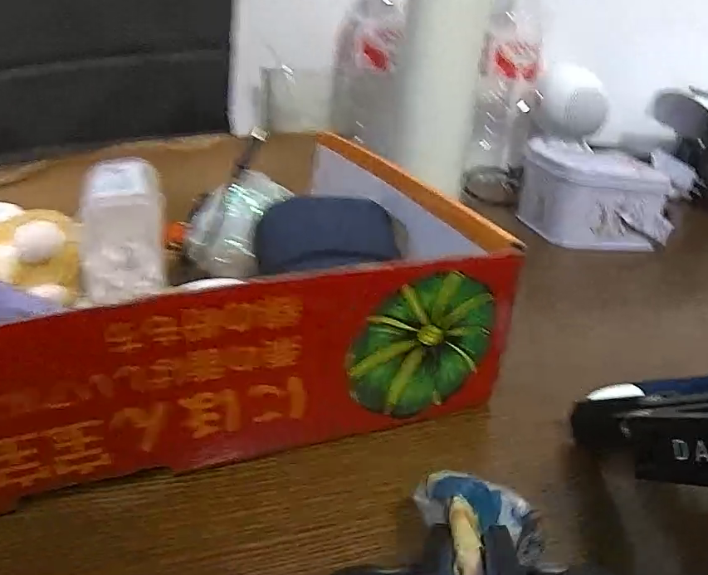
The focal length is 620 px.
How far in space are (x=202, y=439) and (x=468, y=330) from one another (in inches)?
3.99

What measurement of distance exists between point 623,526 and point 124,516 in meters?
0.167

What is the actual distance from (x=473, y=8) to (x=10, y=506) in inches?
16.49

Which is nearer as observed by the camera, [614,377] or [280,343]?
[280,343]

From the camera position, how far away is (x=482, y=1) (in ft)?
1.389

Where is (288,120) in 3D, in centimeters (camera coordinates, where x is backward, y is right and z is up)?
(-49.0, -5.6, 13.5)

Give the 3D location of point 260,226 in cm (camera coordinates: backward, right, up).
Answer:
(-30.6, -4.7, 3.1)

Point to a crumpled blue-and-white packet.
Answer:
[483, 506]

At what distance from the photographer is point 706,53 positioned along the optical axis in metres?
0.636

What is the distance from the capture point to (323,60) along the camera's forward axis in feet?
1.810

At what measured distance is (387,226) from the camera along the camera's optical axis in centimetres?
30.7

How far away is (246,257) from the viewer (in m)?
0.307

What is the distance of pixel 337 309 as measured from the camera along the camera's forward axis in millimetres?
195

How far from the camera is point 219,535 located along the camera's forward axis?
7.00 inches

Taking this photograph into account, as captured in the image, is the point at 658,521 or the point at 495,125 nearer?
the point at 658,521

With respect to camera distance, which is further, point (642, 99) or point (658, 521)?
point (642, 99)

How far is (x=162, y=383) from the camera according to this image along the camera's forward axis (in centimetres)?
18.2

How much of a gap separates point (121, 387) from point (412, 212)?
0.537 feet
